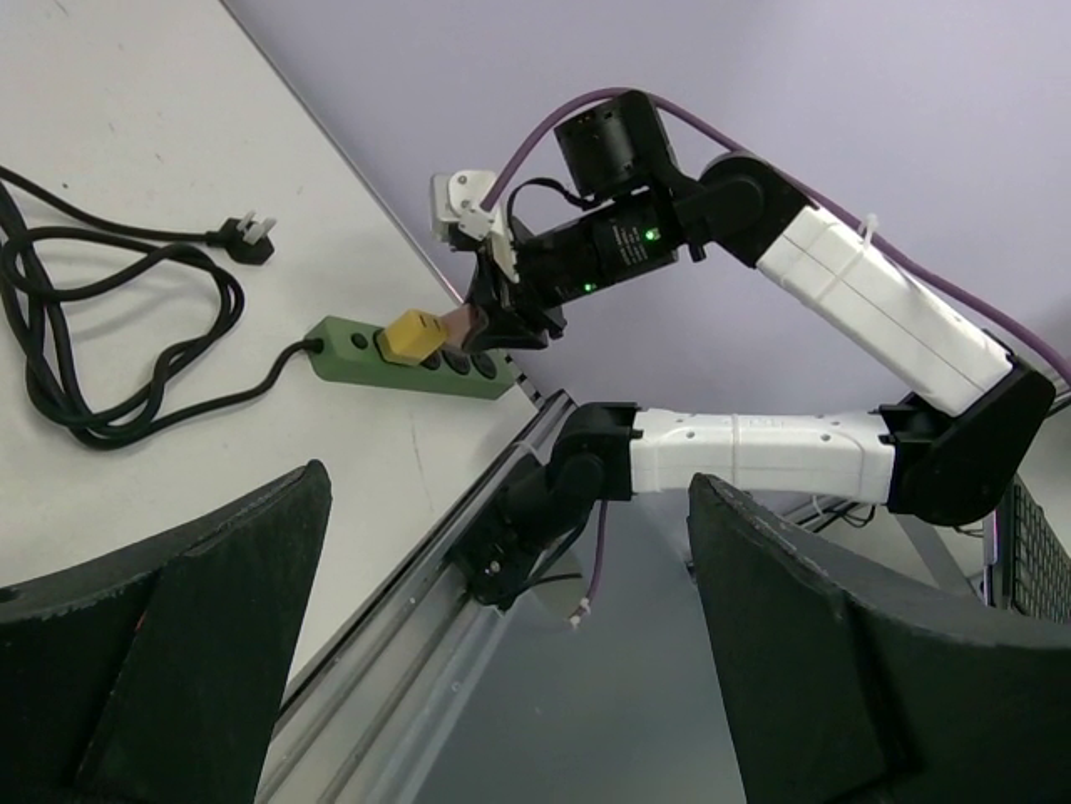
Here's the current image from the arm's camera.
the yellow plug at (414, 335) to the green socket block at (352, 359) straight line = 2.1in
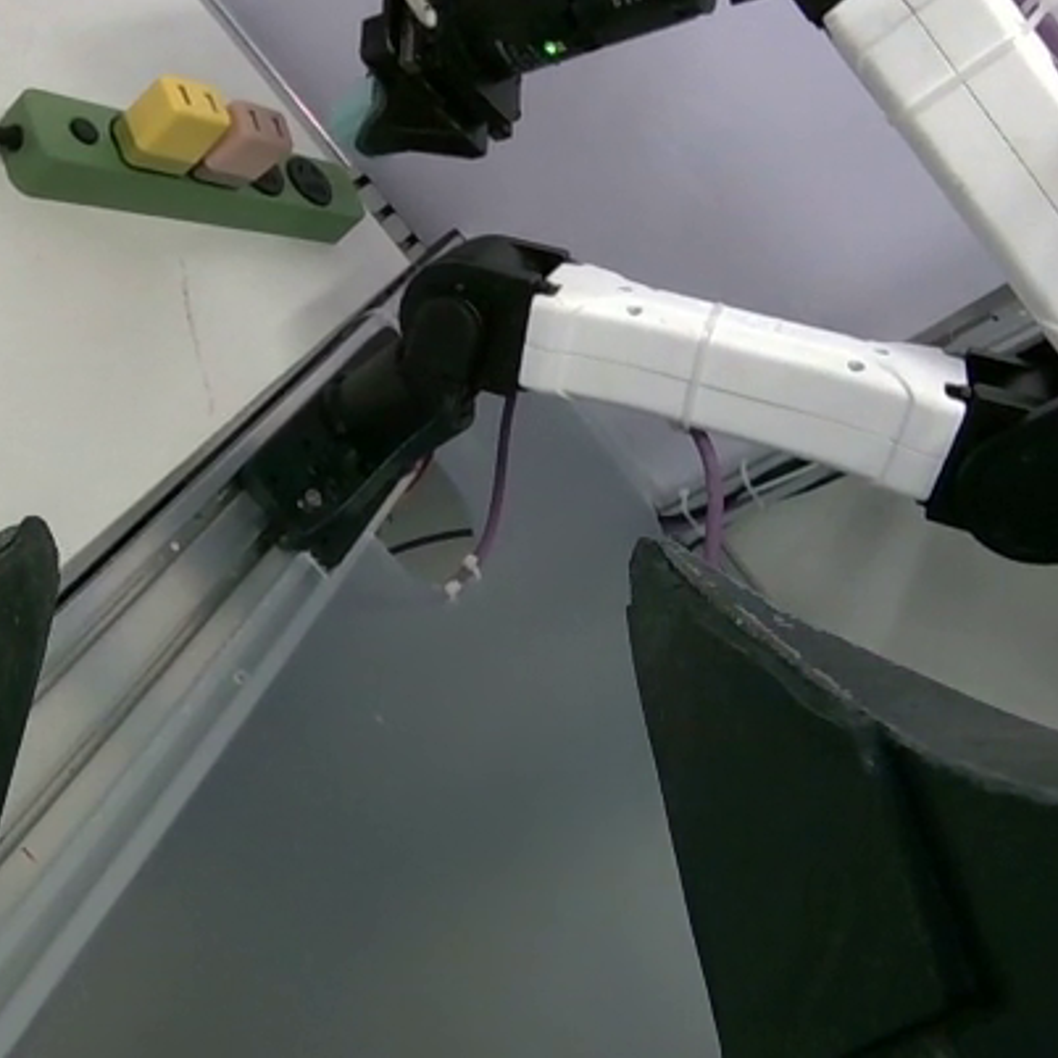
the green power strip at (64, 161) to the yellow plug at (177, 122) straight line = 2.3in
